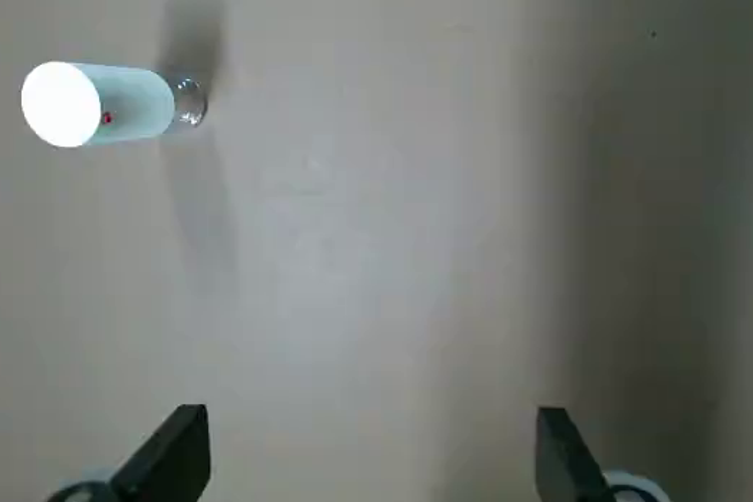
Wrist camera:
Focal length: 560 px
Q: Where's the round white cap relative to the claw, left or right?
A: My answer: left.
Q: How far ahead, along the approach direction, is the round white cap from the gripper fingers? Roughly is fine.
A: 24 cm forward.
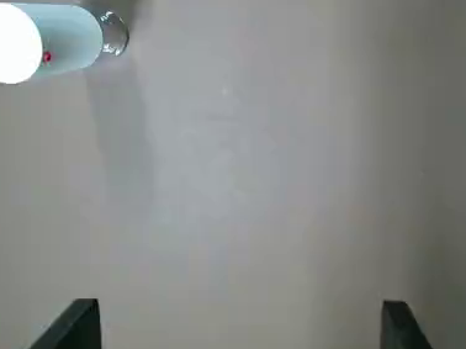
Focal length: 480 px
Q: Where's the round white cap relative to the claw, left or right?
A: My answer: left.
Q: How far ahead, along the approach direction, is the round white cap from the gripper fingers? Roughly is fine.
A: 21 cm forward.
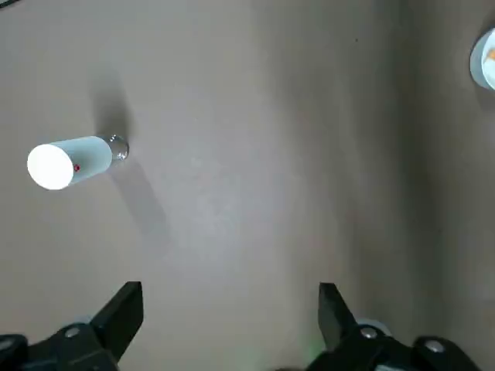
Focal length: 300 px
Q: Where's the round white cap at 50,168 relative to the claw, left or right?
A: My answer: left.
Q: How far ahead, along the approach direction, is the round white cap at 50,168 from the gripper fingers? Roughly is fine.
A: 22 cm forward.
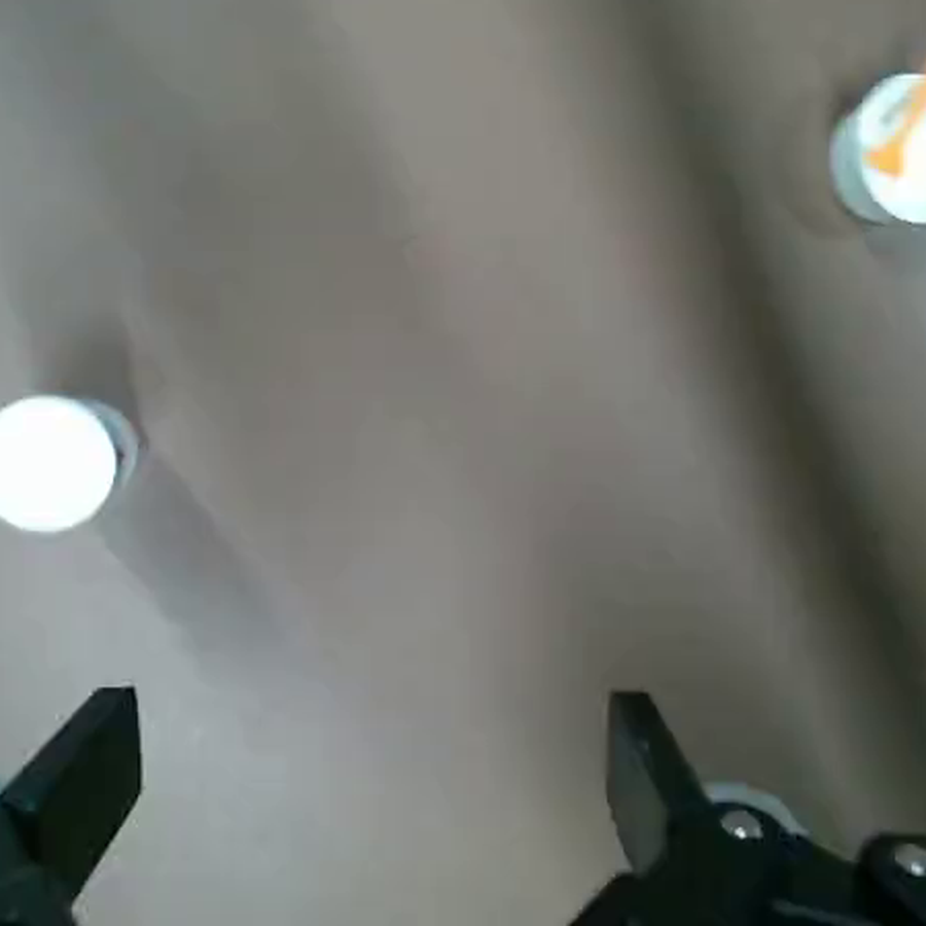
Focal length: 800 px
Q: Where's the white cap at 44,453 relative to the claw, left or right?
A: My answer: left.
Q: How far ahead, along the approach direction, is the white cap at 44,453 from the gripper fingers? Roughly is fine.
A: 19 cm forward.
